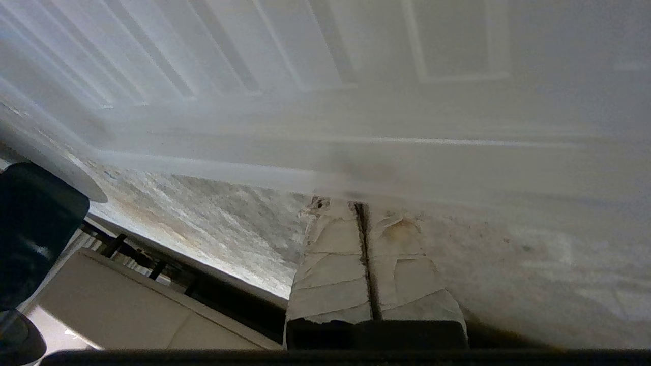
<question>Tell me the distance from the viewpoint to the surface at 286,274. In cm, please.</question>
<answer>68.2 cm</answer>
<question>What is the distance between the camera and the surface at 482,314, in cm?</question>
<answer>38.0 cm</answer>
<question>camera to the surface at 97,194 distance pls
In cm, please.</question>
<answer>99.5 cm</answer>
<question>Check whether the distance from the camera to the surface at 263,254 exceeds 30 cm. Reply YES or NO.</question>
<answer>YES</answer>
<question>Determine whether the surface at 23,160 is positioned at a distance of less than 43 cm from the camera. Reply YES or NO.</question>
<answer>NO</answer>
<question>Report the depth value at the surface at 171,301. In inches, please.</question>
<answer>50.4 in</answer>
